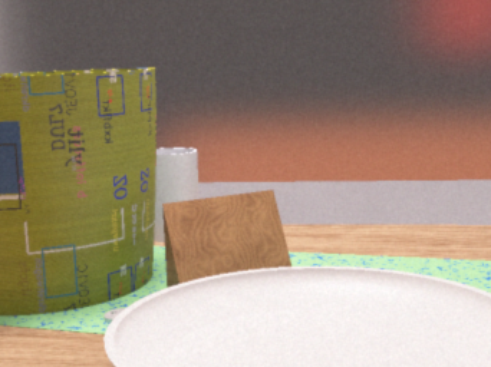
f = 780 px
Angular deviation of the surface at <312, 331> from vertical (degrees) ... 90
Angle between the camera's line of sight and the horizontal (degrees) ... 9
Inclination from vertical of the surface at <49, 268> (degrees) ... 5
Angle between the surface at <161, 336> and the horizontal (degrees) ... 25
